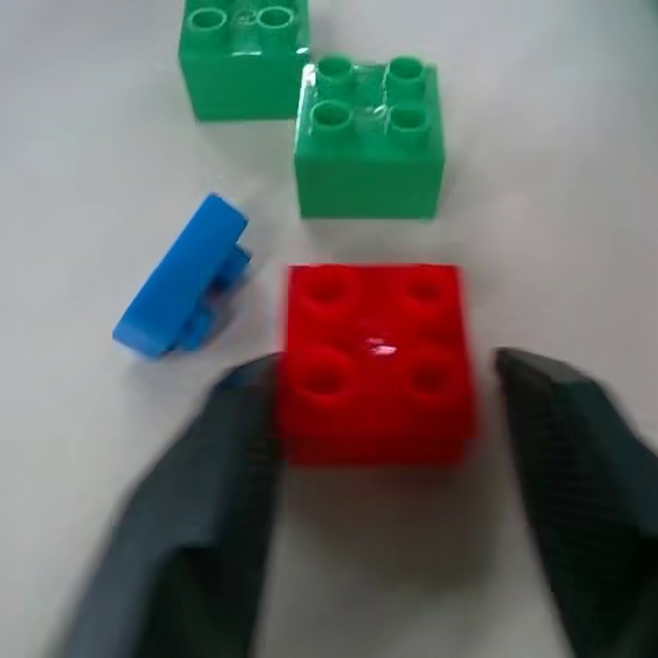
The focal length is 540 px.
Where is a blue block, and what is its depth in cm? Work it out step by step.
Pixel: (170, 314)
Opposite edges: (144, 354), (243, 215)
Size in pixels = √((243 - 144)² + (354 - 215)²) = 171 px
True size ≈ 3.4 cm
Distance from the camera = focal length × true size / size in pixels = 540 × 3.4 / 171 = 10.7 cm
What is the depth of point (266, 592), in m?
0.087
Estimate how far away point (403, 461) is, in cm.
9.5
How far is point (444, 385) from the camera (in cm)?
9.1
